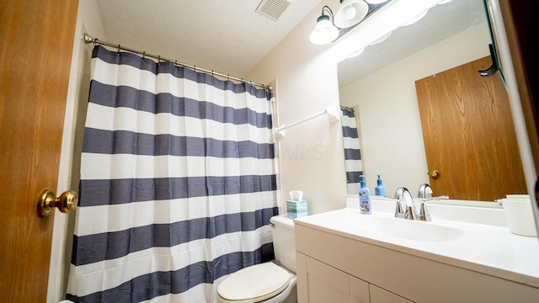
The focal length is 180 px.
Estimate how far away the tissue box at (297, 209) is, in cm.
131.9
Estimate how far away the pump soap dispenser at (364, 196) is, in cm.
96.9
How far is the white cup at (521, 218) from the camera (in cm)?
57.0
